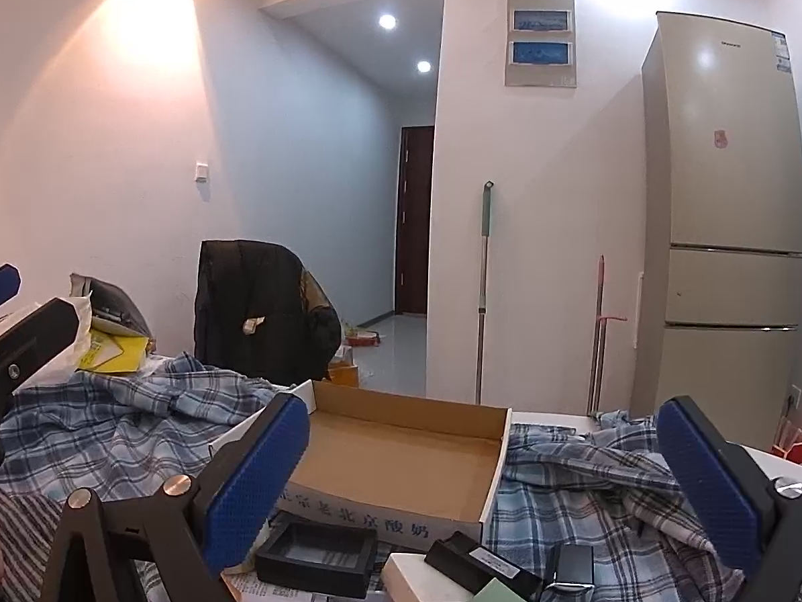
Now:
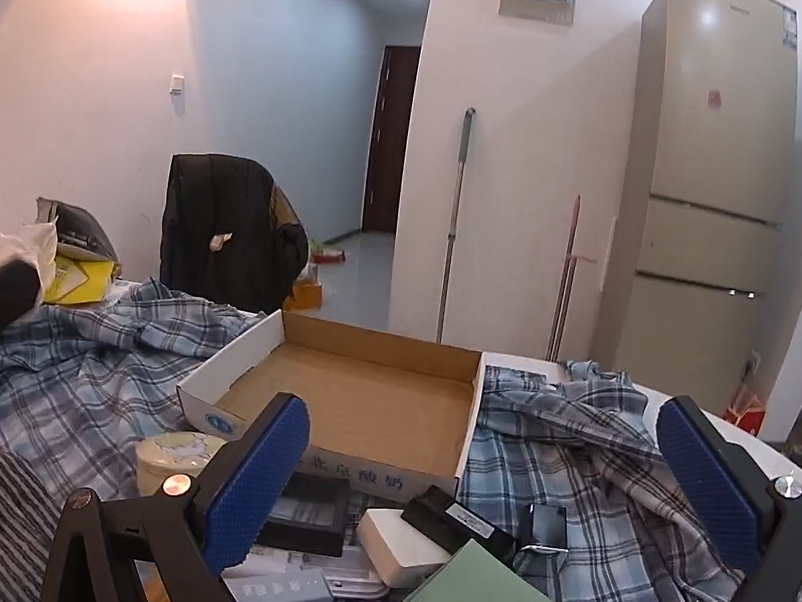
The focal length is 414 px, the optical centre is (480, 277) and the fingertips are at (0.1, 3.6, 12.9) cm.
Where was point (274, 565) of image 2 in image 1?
out of view
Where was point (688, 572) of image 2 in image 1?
[724, 599]
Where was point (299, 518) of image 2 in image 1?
[326, 564]
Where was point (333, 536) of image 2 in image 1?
[356, 577]
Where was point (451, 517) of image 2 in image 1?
[474, 559]
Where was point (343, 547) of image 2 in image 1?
[367, 590]
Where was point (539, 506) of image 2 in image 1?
[567, 547]
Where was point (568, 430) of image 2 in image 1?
[595, 474]
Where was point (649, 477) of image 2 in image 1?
[679, 510]
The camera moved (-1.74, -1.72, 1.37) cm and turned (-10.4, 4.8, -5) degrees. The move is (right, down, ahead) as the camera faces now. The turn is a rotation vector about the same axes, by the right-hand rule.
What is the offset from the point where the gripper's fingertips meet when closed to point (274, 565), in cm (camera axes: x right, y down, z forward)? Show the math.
Match in image 1: out of view, so can't triangulate
Depth by eye ≈ 16.9 cm
Right of the camera ≈ -11.6 cm
Down from the camera ≈ 16.2 cm
From the fingertips = (right, down, depth) - fingertips = (-11.6, 16.2, 16.9) - (0.1, 3.6, 12.9) = (-11.7, 12.6, 4.0) cm
Between the fingers? no
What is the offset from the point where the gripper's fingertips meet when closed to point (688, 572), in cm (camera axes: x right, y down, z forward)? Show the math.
Match in image 1: (724, 599)
Lens distortion: too large to triangulate
Depth by eye ≈ 19.7 cm
Right of the camera ≈ 13.9 cm
Down from the camera ≈ 19.7 cm
From the fingertips = (right, down, depth) - fingertips = (13.9, 19.7, 19.7) - (0.1, 3.6, 12.9) = (13.8, 16.1, 6.8) cm
Between the fingers? no
